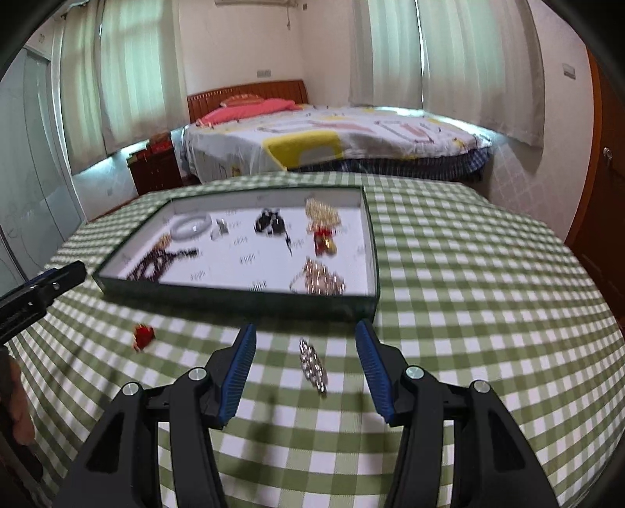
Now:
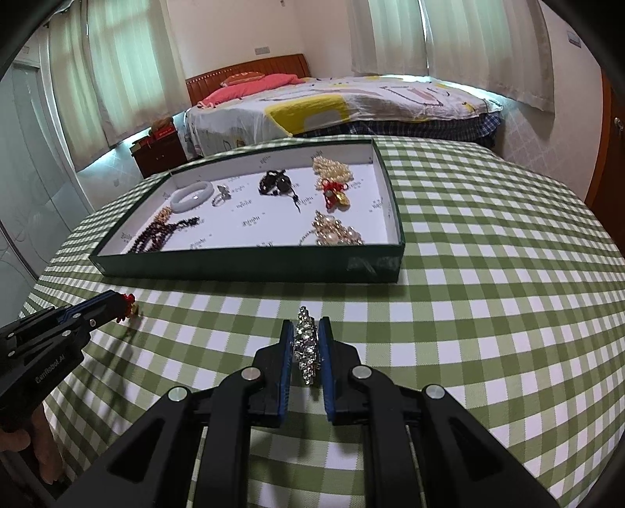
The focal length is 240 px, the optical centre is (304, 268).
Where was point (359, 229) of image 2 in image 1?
[343, 275]
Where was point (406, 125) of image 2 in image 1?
[396, 162]
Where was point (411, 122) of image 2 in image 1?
[401, 159]
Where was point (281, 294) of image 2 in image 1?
[273, 329]
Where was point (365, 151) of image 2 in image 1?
[353, 197]
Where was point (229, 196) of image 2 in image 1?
[226, 231]
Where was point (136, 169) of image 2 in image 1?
[131, 181]
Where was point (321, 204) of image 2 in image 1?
[311, 249]
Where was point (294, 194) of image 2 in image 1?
[287, 236]
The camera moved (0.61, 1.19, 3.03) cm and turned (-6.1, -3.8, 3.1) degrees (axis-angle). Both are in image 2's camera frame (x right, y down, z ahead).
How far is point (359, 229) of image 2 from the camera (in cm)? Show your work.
Match in image 1: (343, 275)
Lens distortion: small
Without the rotation = (343, 275) rotated by (6.1, 3.8, -3.1) degrees = (359, 247)
Disparity in y = 247 - 229 = 18 px
Pixels from centre = 247 - 268 = -21 px
Depth = (focal length · move down - pixels from centre · move ahead) / disparity = (240 · 1.19 - (-21) · 3.03) / 18 = (285.6 - (-63.63)) / 18 = 349.23 / 18 = 19.4 cm
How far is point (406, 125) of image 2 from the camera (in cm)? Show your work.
Match in image 1: (396, 162)
Lens distortion: too large to triangulate
Estimated depth ≈ 63.3 cm
